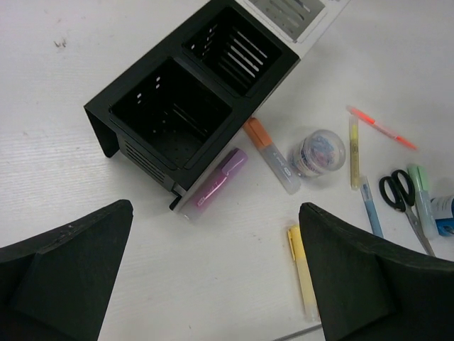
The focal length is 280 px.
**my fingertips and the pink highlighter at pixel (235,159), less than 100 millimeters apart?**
no

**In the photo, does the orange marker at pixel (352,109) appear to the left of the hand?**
no

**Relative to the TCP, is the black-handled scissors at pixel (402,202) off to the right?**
yes

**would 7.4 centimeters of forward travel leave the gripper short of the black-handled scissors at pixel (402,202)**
yes

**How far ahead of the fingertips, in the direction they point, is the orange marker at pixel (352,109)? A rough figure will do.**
0.29 meters

